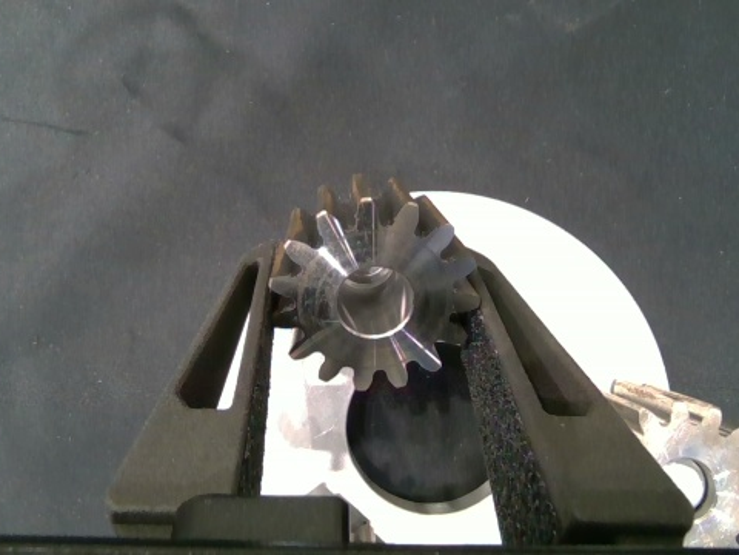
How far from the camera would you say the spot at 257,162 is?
The depth is 15.2 cm.

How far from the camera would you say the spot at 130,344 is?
The depth is 14.9 cm.

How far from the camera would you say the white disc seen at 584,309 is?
The depth is 15.3 cm.

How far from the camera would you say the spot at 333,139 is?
The depth is 15.4 cm.

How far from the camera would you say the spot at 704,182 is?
The depth is 16.3 cm.

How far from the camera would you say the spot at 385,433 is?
The depth is 15.4 cm.

